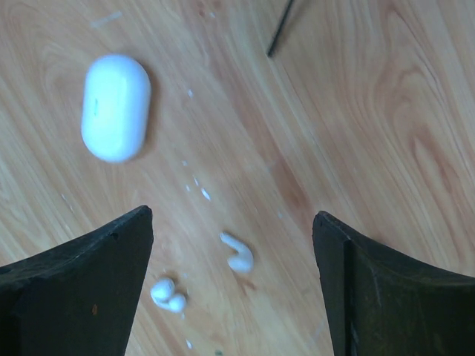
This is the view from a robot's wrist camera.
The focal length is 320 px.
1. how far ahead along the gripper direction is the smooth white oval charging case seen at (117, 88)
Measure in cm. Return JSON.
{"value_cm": 8.1}
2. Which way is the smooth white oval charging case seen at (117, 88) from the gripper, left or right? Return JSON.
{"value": "left"}
